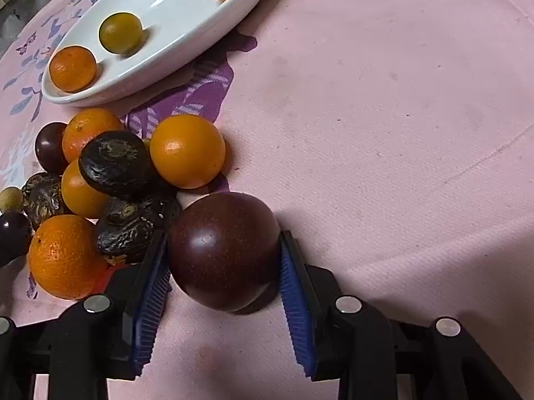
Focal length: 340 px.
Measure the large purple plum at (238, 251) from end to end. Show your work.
True span ≈ 3.7 cm
Endpoints: (167, 250), (280, 253)
Span in pixels = √((280 − 167)² + (253 − 250)²) = 113 px
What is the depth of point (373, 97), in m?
0.145
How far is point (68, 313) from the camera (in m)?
0.071
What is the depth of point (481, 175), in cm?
9.8
